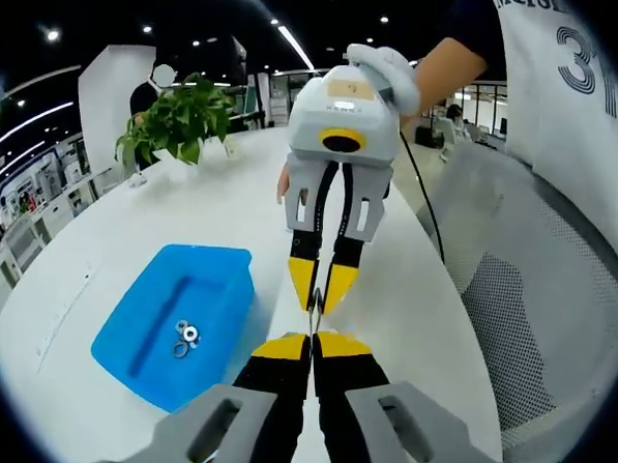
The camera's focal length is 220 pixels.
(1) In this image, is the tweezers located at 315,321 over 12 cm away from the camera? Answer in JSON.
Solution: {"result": true}
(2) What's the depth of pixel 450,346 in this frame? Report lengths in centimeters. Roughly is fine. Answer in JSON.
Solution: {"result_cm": 15}
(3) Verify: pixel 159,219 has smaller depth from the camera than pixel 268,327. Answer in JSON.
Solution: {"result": false}
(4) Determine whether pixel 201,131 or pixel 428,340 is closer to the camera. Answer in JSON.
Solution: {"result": "pixel 428,340"}
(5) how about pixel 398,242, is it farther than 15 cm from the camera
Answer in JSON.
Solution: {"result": true}
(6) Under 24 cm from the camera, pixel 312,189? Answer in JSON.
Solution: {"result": true}
